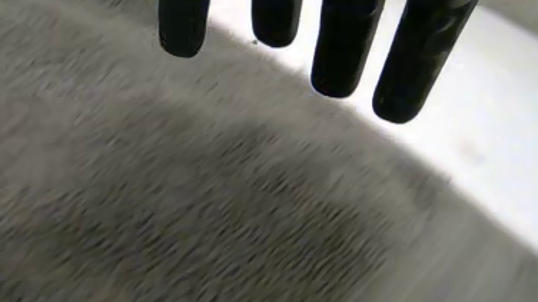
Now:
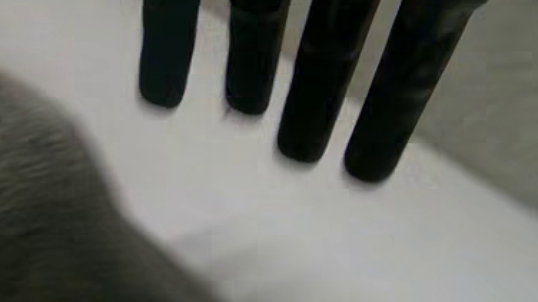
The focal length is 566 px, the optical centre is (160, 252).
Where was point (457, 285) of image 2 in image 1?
[533, 139]
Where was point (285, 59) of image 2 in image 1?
out of view
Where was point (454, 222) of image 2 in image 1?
[528, 85]
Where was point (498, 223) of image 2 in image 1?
out of view
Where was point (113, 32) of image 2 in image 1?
out of view
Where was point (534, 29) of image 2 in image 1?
out of view
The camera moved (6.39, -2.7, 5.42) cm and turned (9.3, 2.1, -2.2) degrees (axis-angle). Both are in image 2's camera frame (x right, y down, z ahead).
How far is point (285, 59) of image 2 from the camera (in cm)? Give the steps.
Match in image 1: out of view, so can't triangulate
Depth ≈ 62.5 cm
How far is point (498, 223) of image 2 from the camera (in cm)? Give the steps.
Match in image 1: out of view, so can't triangulate
Depth ≈ 46.3 cm
